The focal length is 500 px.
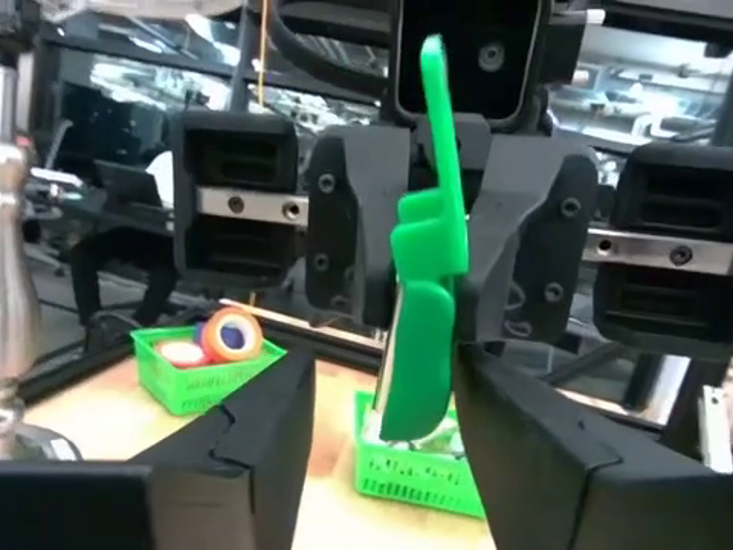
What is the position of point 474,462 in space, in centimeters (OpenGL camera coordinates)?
(2.0, -3.5, -9.4)

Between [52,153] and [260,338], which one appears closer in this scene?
[260,338]

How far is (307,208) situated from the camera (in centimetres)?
16.8

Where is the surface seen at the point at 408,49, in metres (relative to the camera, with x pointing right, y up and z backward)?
(0.014, 0.078, -0.174)

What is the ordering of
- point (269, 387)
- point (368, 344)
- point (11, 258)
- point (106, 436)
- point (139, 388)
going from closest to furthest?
1. point (269, 387)
2. point (11, 258)
3. point (106, 436)
4. point (139, 388)
5. point (368, 344)

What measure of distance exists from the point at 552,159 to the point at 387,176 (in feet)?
0.145

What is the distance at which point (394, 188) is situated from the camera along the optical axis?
13.4 cm

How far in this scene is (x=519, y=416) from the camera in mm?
75

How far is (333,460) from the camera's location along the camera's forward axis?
500mm

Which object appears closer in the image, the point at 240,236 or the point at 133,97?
the point at 240,236

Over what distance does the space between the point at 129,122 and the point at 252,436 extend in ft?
12.942

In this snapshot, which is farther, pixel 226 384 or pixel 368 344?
pixel 368 344

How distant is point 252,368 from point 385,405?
0.485 metres

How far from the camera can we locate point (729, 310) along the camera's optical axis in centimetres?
15.8

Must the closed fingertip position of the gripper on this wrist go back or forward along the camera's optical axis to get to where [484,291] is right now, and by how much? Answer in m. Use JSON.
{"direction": "back", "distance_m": 0.017}

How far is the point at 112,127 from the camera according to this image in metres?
3.448

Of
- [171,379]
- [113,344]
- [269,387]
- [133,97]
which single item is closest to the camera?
[269,387]

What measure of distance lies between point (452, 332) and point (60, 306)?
3438mm

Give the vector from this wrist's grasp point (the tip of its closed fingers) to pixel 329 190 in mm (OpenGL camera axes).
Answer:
(-15, 46, -43)

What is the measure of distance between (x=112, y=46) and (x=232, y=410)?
165.89 inches

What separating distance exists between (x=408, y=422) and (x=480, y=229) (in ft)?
0.143

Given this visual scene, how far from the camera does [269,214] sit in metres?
0.169

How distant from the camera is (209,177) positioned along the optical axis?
0.170m

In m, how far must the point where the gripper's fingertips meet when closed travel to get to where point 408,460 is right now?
0.362

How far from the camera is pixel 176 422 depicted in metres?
0.494

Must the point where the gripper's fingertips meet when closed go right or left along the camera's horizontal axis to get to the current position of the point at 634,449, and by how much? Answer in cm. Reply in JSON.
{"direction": "right", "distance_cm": 3.0}

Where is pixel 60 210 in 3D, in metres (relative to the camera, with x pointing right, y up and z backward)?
(-1.609, 0.341, -2.491)
